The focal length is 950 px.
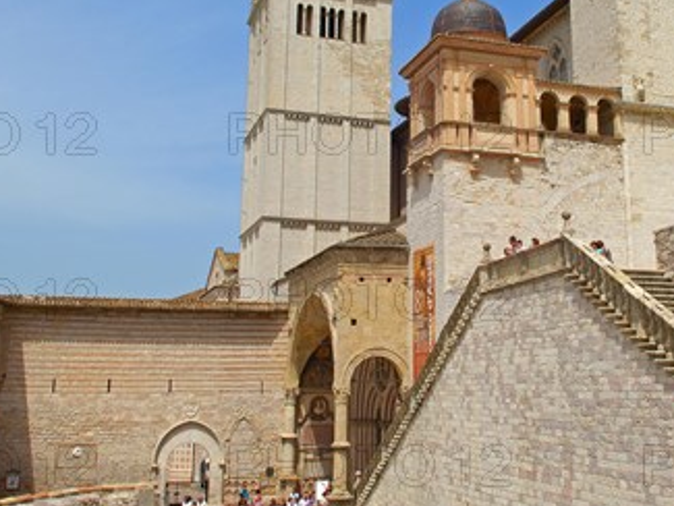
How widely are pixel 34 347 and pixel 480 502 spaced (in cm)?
1679

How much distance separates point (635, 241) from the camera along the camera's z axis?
24711 millimetres

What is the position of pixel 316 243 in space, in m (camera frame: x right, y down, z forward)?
(-1.02, -0.49, 48.36)

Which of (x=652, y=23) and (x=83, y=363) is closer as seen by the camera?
(x=652, y=23)

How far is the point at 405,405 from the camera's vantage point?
22826 millimetres

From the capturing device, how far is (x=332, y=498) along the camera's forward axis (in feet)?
82.4

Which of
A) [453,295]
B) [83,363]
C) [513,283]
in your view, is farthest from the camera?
[83,363]

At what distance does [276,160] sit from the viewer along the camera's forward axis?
158 feet

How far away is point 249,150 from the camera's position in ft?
173

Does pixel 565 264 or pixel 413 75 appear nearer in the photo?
pixel 565 264

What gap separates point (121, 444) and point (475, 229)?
13.7 metres

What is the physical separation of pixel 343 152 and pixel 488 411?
32.0 meters

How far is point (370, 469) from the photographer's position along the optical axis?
80.3 ft

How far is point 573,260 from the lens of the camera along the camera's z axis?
53.8 feet

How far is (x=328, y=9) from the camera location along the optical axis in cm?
5083

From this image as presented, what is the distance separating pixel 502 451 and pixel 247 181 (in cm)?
3649

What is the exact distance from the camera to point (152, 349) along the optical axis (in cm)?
3117

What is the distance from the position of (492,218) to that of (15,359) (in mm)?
15337

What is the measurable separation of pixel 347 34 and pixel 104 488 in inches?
1560

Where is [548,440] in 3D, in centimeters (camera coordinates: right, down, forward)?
(365, 324, 1630)

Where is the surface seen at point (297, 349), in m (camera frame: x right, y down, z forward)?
(-1.26, 3.15, 31.69)

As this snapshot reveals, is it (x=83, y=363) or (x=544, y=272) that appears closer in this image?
(x=544, y=272)

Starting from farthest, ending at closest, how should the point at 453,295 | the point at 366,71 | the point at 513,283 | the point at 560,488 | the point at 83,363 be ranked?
the point at 366,71, the point at 83,363, the point at 453,295, the point at 513,283, the point at 560,488
